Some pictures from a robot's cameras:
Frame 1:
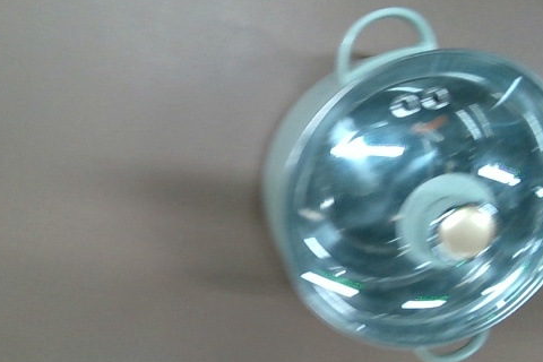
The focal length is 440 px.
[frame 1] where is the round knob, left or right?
right
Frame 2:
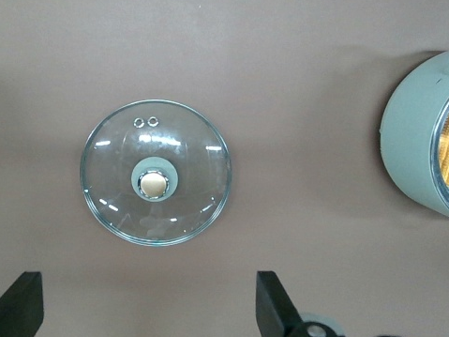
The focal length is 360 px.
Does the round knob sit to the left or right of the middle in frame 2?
left
